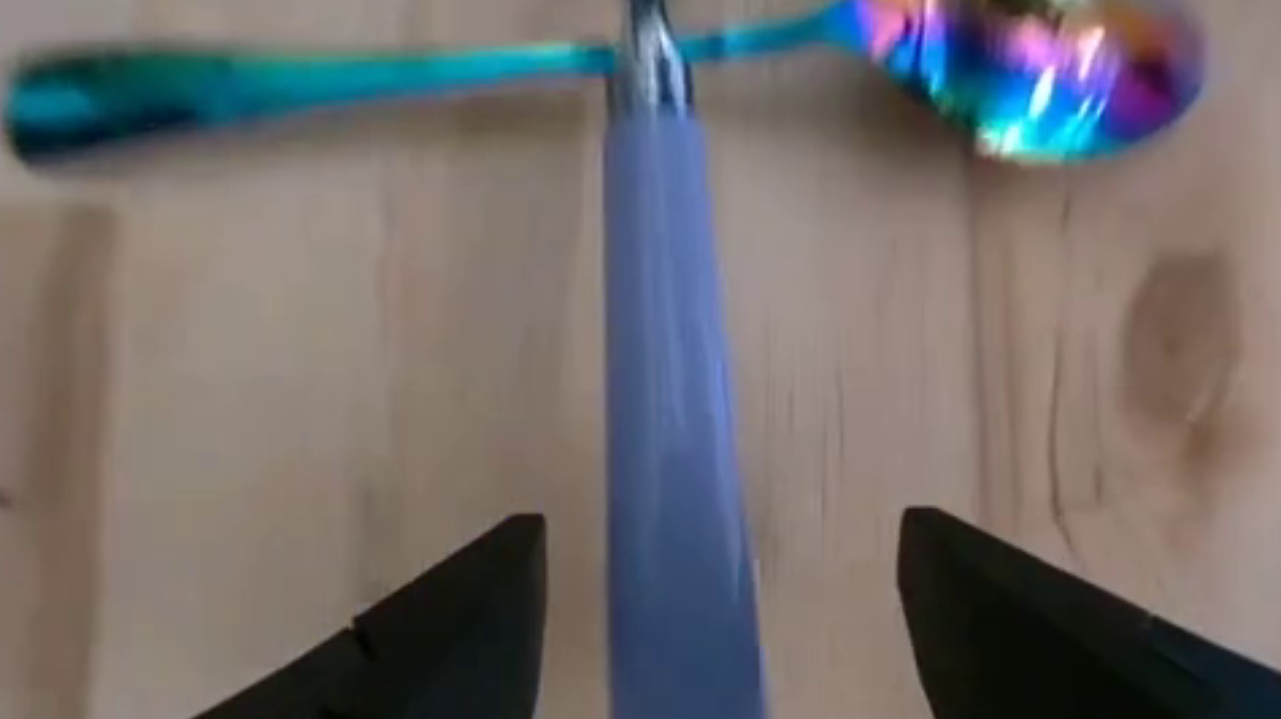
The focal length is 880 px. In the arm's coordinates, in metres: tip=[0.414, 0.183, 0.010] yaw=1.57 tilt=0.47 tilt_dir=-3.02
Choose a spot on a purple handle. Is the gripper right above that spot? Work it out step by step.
Purple handle: pixel (671, 585)
Going straight down, the gripper lands at: (730, 548)
Offset right in the image ≈ -0.007 m
Offset up in the image ≈ -0.003 m
Image right, in the arm's axes = (cos(yaw), sin(yaw)) = (cos(1.57), sin(1.57)) = (0.001, 1.000)
Image up, in the arm's axes = (-sin(yaw), cos(yaw)) = (-1.000, 0.001)
Move = offset right × image right + offset up × image up = -0.007 × (0.001, 1.000) + (-0.003) × (-1.000, 0.001) = (0.003, -0.007) m
Target = tip + move = (0.414, 0.183) + (0.003, -0.007) = (0.417, 0.176) m
Distance to move = √(0.003² + (-0.007)²) = 0.008 m
Lined up (within 0.02 m)? 0.008 < 0.02, so yes
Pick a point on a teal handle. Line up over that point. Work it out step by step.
Teal handle: pixel (306, 90)
Going straight down, the gripper lands at: (730, 548)
Offset right in the image ≈ -0.060 m
Offset up in the image ≈ 0.064 m
Image right, in the arm's axes = (cos(yaw), sin(yaw)) = (cos(1.57), sin(1.57)) = (0.001, 1.000)
Image up, in the arm's axes = (-sin(yaw), cos(yaw)) = (-1.000, 0.001)
Move = offset right × image right + offset up × image up = -0.060 × (0.001, 1.000) + 0.064 × (-1.000, 0.001) = (-0.064, -0.060) m
Target = tip + move = (0.414, 0.183) + (-0.064, -0.060) = (0.350, 0.123) m
Distance to move = √((-0.064)² + (-0.060)²) = 0.088 m
Lined up before moving (within 0.02 m)? 0.088 ≥ 0.02, so no
